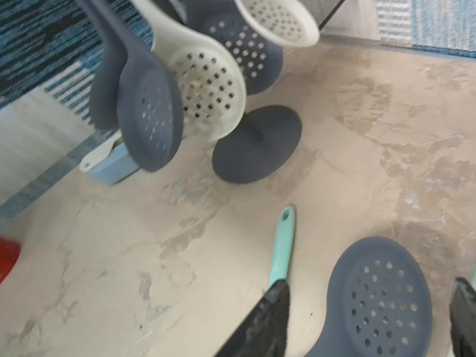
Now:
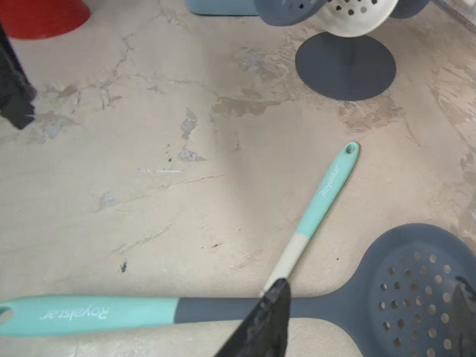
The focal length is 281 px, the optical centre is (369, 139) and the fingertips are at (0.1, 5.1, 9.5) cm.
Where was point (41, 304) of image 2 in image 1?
out of view
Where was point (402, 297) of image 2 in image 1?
[370, 310]
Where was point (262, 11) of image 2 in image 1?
[143, 162]
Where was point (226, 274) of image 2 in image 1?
out of view
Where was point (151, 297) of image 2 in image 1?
out of view
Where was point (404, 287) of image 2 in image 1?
[367, 301]
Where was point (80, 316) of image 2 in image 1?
out of view
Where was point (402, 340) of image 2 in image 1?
[382, 346]
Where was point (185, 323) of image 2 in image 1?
out of view
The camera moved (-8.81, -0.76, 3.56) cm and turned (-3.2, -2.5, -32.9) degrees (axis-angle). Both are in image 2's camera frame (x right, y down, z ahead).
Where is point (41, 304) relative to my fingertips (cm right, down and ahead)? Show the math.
In image 1: out of view, so can't triangulate
Depth ~ 17.6 cm
Right of the camera ~ -20.6 cm
Down from the camera ~ 9.7 cm
Offset = (right, down, depth) - fingertips = (-20.6, 9.7, 17.6) - (0.1, 5.1, 9.5) = (-20.7, 4.6, 8.1) cm
Is that point where the fingertips would close? no
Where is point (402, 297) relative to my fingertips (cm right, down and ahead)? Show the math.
In image 1: (370, 310)
Lens distortion: small
With the camera's turn undone = (370, 310) rotated by (3.2, 2.5, 32.9) degrees = (296, 267)
Shift in x = 296 - 402 = -106 px
Pixels from centre = 296 - 369 = -73 px
Depth = (focal length * move right - pixels from centre * move ahead) / shift = (281 * (-8.81) - (-73) * 3.56) / (-106) = (-2475.61 - (-259.88)) / (-106) = -2215.73 / (-106) = 20.9 cm
Right of the camera ~ 2.5 cm
Down from the camera ~ 11.0 cm
Offset = (right, down, depth) - fingertips = (2.5, 11.0, 20.9) - (0.1, 5.1, 9.5) = (2.4, 5.9, 11.4) cm
Is that point where the fingertips would close? no
